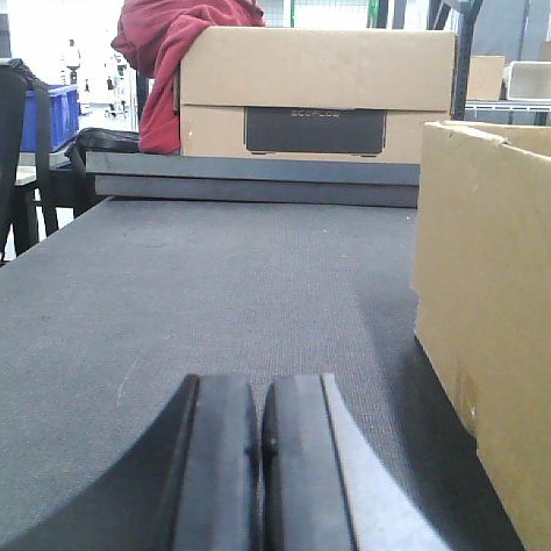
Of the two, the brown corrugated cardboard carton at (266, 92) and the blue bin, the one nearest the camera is the brown corrugated cardboard carton.
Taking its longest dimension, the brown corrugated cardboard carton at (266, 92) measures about 0.45 meters.
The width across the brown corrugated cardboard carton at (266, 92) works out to 0.21 meters.
